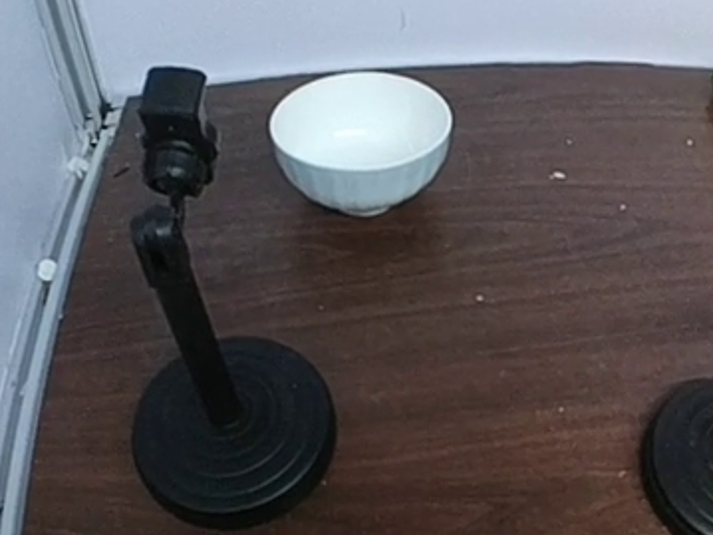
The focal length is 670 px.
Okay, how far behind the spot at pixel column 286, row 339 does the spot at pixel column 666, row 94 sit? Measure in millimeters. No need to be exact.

175 millimetres

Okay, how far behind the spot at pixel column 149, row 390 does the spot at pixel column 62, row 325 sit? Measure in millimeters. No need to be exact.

60 millimetres

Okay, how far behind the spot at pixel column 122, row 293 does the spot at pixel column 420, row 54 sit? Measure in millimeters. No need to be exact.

201 millimetres

